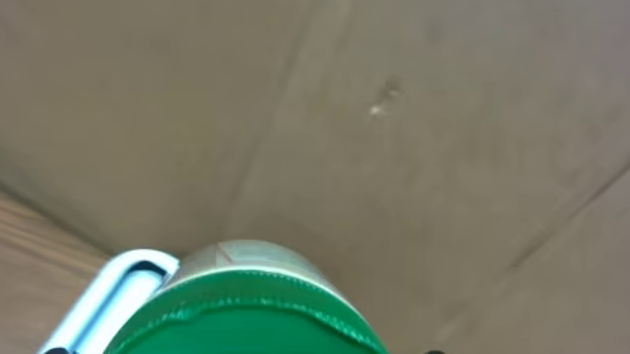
camera proximity the spot at (84, 119) vs the spot at (485, 159): The spot at (485, 159).
range to the spot at (398, 167): 24.5 centimeters.
the spot at (501, 125) z distance from camera: 21.6 centimeters.
depth difference (the spot at (198, 162) farther than the spot at (482, 33)): 9.5 centimeters.
